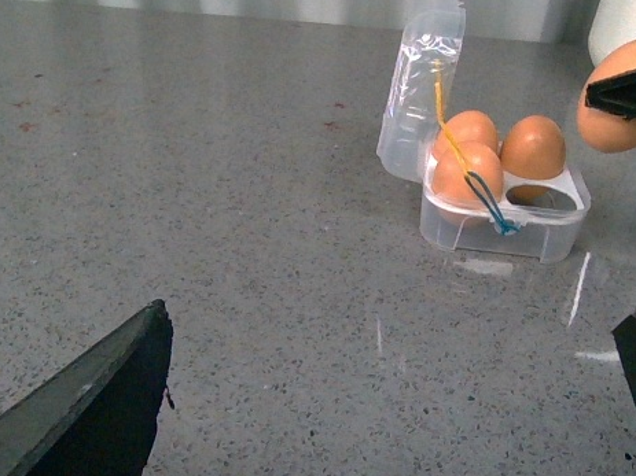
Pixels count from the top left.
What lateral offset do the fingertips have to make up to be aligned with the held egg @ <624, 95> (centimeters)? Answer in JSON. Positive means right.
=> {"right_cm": 11.1}
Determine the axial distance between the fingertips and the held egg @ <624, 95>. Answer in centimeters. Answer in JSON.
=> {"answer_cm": 14.8}
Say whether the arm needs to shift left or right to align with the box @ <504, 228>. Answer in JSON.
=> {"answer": "right"}
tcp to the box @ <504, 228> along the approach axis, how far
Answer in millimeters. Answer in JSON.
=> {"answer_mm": 184}
